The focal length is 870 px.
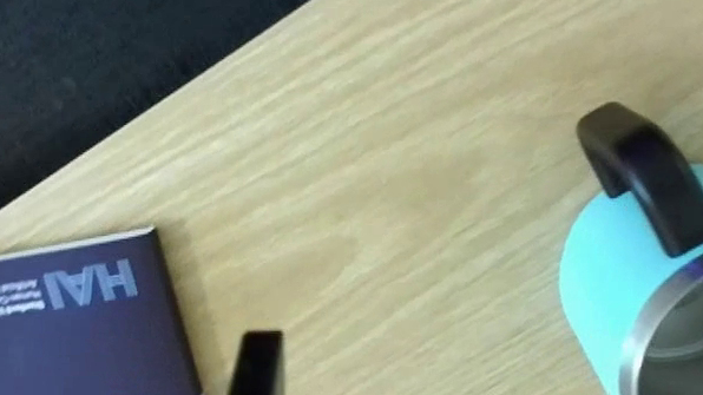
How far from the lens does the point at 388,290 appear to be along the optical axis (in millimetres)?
378

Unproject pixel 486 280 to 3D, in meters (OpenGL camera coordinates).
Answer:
(0.059, -0.036, -0.374)

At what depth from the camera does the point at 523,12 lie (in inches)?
13.53

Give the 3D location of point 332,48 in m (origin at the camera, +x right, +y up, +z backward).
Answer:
(-0.008, 0.059, -0.352)

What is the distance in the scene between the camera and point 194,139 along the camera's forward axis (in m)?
0.364

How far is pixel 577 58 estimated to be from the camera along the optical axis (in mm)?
347

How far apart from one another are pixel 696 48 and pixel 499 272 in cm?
12.0

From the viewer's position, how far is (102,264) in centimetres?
36.7

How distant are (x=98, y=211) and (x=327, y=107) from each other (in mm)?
109

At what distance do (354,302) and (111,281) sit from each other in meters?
0.105

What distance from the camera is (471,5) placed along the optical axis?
0.344m

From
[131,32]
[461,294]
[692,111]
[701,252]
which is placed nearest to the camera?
[701,252]

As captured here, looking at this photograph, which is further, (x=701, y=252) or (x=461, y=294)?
(x=461, y=294)

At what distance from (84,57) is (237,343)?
880 millimetres

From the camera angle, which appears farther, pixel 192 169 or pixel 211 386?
pixel 211 386

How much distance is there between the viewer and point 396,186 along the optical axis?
36.5cm

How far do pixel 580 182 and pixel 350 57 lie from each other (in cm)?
10.8

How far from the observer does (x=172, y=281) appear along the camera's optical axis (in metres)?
0.381

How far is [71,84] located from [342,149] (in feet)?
3.002

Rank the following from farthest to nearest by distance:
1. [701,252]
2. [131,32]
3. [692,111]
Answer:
[131,32]
[692,111]
[701,252]

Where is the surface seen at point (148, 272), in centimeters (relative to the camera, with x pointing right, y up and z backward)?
(-8.7, -3.2, -36.9)

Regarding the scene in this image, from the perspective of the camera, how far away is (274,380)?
0.445 feet

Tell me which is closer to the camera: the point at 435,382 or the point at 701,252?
the point at 701,252
